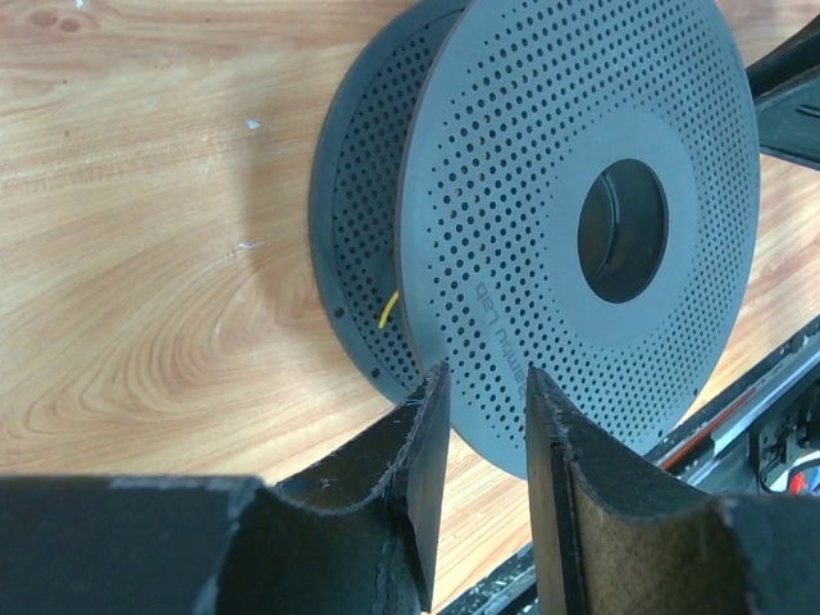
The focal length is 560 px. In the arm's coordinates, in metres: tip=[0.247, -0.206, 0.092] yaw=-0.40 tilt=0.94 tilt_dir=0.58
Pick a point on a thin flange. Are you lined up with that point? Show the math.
Thin flange: pixel (579, 86)
Going straight down, the gripper lands at: (356, 329)
Offset right in the picture ~ 0.048 m
Offset up in the picture ~ 0.084 m
Picture right, in the arm's axes = (cos(yaw), sin(yaw)) = (cos(-0.40), sin(-0.40)) = (0.921, -0.389)
Picture up, in the arm's axes = (-sin(yaw), cos(yaw)) = (0.389, 0.921)
Move = offset right * picture right + offset up * picture up = 0.048 * (0.921, -0.389) + 0.084 * (0.389, 0.921) = (0.077, 0.059) m
Target = tip + move = (0.247, -0.206) + (0.077, 0.059) = (0.324, -0.147) m
Distance to move = sqrt(0.077**2 + 0.059**2) = 0.097 m
Lined up (within 0.02 m)? 0.097 >= 0.02, so no
